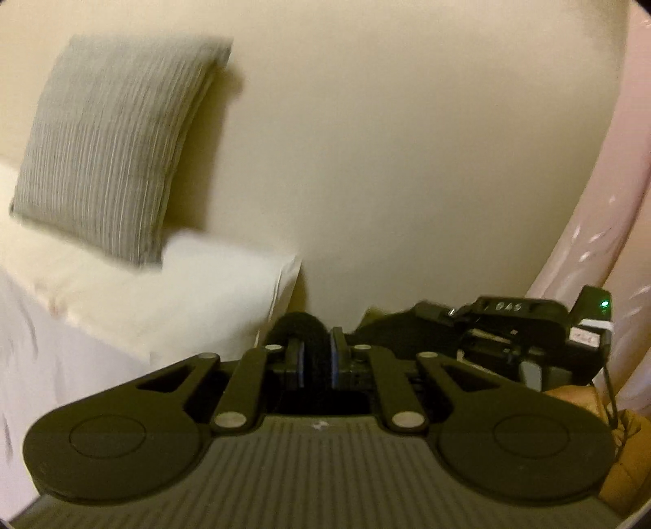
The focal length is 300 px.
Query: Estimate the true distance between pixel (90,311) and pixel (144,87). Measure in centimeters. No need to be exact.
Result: About 42 centimeters, straight-line.
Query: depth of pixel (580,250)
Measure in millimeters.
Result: Roughly 418 millimeters from the viewpoint.
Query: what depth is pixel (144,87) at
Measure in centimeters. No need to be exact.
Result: Roughly 40 centimeters from the viewpoint.
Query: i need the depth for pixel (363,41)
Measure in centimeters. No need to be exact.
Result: Roughly 45 centimeters from the viewpoint.
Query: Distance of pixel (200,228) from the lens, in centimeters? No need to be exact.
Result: The depth is 62 centimeters.
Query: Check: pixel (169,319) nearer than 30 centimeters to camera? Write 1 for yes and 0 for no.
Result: 0
